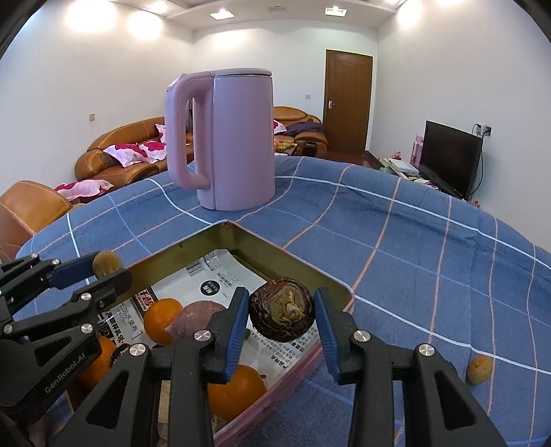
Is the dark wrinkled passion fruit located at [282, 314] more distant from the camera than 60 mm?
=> yes
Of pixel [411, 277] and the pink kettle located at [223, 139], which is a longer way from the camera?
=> the pink kettle located at [223, 139]
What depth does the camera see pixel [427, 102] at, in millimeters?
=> 1649 mm
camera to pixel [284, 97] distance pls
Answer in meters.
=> 3.621 m
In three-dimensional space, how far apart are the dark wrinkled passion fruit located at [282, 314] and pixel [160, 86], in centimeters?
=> 401.6 cm
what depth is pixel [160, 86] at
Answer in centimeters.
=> 277.8 cm
